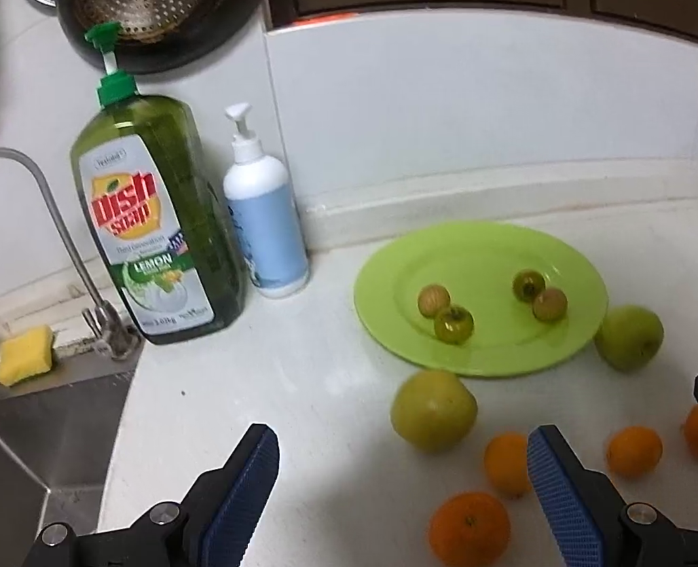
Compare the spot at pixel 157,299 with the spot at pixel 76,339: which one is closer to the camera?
The spot at pixel 157,299
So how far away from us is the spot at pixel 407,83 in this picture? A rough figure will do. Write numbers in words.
Three hundred ninety-five millimetres
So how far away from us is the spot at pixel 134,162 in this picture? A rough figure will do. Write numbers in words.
Two hundred eighty millimetres
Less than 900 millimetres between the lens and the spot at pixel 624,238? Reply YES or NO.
YES
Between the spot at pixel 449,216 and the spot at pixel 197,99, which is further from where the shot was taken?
The spot at pixel 449,216
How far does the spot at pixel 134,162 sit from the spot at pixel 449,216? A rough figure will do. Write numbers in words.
Three hundred thirty-seven millimetres
